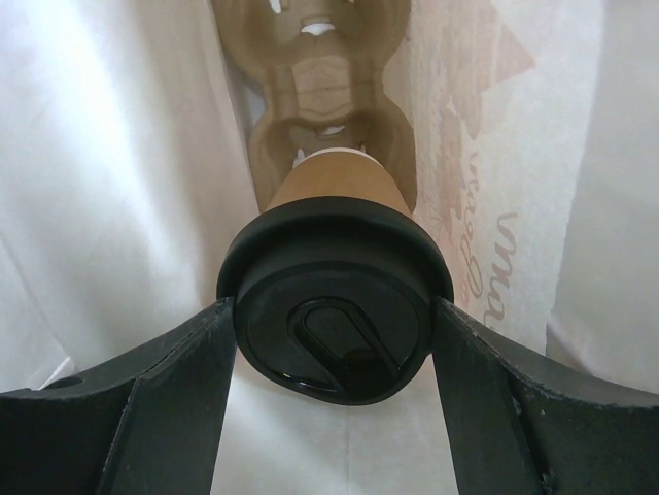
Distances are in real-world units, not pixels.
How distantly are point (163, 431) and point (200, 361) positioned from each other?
0.076 feet

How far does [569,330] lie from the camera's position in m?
0.097

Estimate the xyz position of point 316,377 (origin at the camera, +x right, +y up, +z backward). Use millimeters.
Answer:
(-8, -46, -150)

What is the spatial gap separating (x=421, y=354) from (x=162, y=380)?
8.6 cm

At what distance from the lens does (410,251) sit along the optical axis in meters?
0.131

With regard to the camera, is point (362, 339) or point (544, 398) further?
point (362, 339)

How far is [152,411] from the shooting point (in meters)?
0.078

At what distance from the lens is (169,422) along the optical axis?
8.6 cm

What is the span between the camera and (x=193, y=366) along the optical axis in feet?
0.325

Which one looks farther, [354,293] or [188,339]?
[354,293]

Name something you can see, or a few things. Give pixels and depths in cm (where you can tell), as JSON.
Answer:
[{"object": "brown cup carrier", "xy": [324, 93]}, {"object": "takeout coffee", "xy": [332, 315], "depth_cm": 13.4}]

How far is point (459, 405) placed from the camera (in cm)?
11.1

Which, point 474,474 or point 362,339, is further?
point 362,339

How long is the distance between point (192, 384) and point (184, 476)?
2.1 centimetres

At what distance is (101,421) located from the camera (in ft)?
0.200

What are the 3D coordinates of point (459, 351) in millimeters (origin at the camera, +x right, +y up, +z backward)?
(33, -27, -111)

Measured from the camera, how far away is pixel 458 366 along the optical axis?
0.367 feet

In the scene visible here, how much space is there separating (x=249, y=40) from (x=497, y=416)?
18.9 cm
